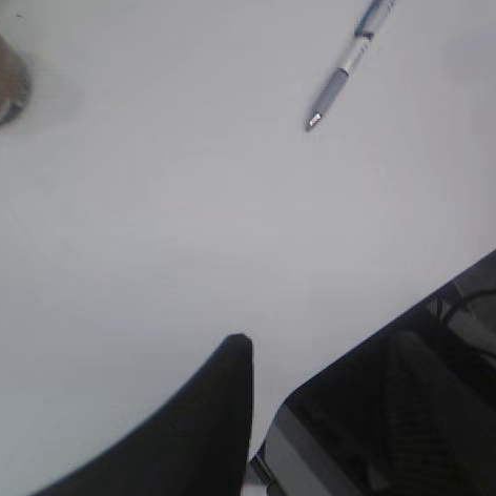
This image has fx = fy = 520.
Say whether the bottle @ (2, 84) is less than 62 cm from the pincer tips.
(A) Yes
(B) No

A

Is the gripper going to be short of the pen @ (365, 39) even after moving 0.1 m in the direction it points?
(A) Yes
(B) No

A

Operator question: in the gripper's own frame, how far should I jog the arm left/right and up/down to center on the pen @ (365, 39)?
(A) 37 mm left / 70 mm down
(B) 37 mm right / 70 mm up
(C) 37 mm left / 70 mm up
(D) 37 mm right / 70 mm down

B

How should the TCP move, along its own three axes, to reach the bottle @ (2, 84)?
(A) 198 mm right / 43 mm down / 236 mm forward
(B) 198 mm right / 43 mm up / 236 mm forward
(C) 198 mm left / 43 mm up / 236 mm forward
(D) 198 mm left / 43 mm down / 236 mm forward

C

